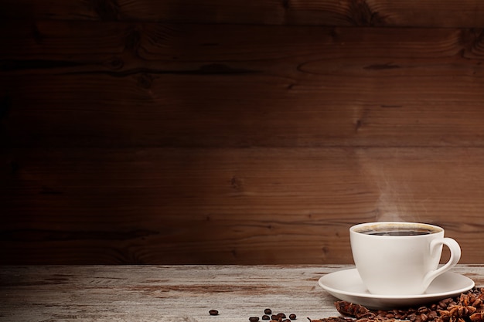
Operator: Distance of the cup handle at pixel 448,263 relative to the white saucer at pixel 373,301?
Robot: About 0.3 feet apart.
Operator: Distance of the white coffee cup at pixel 400,255 relative to point 206,260?
Robot: About 1.3 feet apart.
Operator: Distance of point 396,207 relative to point 34,131?
Robot: About 1.6 feet apart.
Operator: Estimate the camera's range to the white saucer.
Robot: Maybe 3.1 feet.
